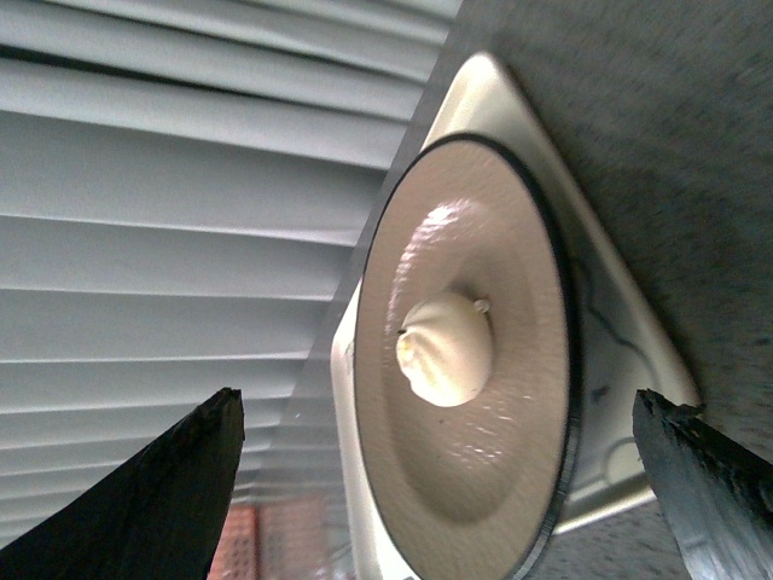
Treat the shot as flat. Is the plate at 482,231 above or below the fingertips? Above.
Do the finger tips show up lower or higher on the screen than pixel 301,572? Higher.
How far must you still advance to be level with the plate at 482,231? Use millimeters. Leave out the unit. 141
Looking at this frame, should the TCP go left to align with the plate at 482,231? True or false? False.
